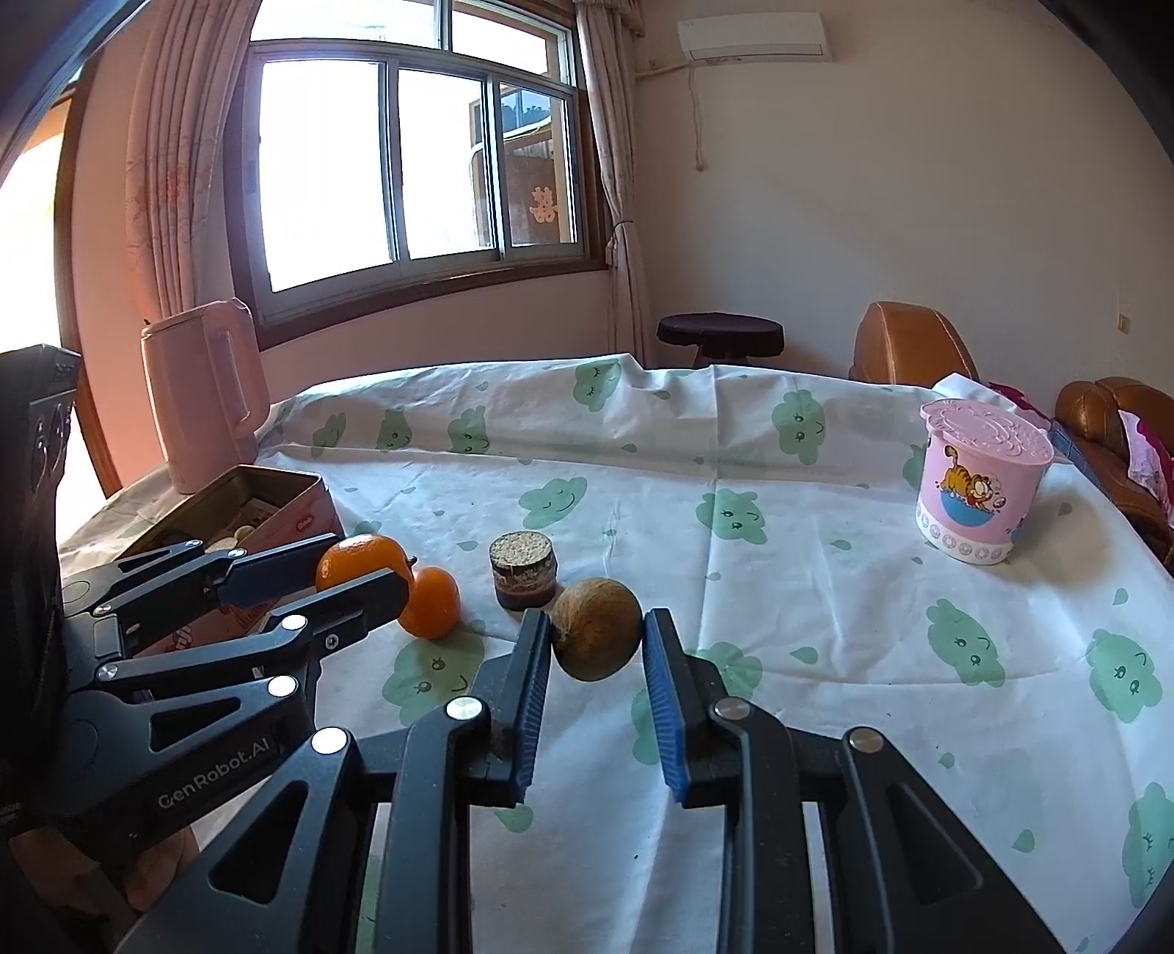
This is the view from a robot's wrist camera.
- If a strip of tape covers one side edge of the picture far enough to hide the pink printed cup but not the brown fruit at column 596, row 617, which edge is it on: right or left?
- right
- Which would a lidar pulse from the camera bounce back from later: the brown fruit at column 596, row 617 or the pink printed cup?
- the pink printed cup
- If the right half of the photo were blacked out, could you still see the pink printed cup?
- no
- Considering only the brown fruit at column 596, row 617 and the pink printed cup, is the pink printed cup in the foreground or the background?
- the background
